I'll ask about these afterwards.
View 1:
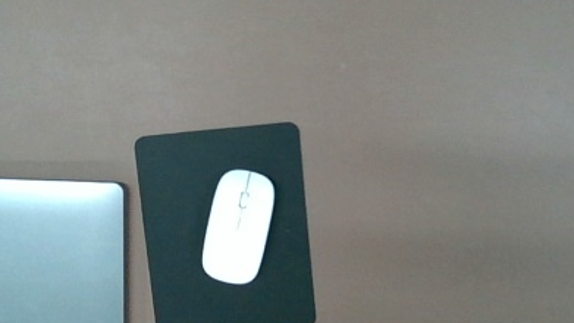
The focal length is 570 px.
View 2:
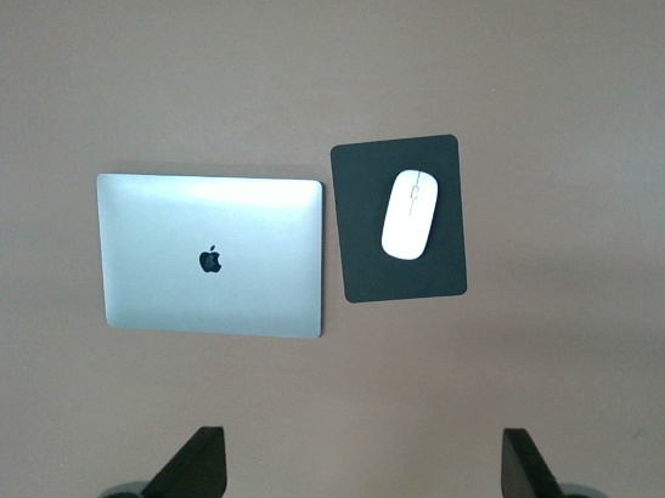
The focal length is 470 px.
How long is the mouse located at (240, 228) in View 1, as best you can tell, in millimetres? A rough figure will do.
113 mm

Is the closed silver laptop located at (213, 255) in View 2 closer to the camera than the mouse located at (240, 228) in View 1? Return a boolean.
false

